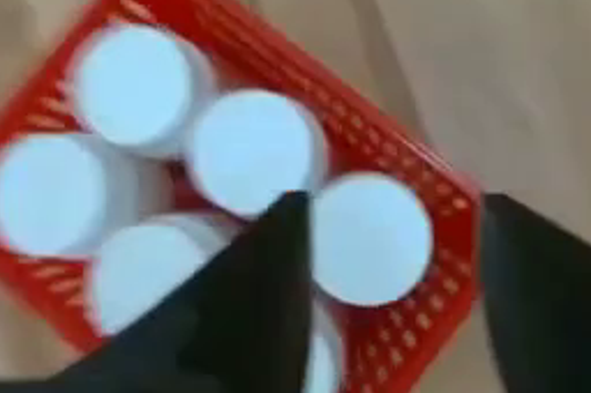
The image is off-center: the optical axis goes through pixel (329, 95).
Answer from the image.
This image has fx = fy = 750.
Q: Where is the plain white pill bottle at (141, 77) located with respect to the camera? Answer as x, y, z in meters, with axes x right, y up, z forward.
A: (-0.055, 0.005, 0.218)
